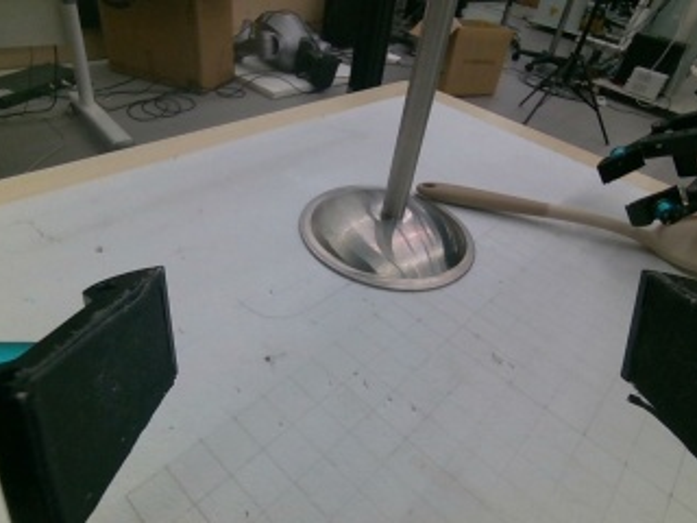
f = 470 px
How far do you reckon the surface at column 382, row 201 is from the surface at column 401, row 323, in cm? Looks like 14.4 centimeters.
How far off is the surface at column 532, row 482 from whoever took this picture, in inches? Close to 9.6 inches.
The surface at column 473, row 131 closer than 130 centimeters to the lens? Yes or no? Yes.
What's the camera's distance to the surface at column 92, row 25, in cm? It's roughly 229.1 centimeters from the lens.
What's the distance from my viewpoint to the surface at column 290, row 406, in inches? Around 10.2 inches.
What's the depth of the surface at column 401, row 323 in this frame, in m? Somewhere near 0.323 meters.
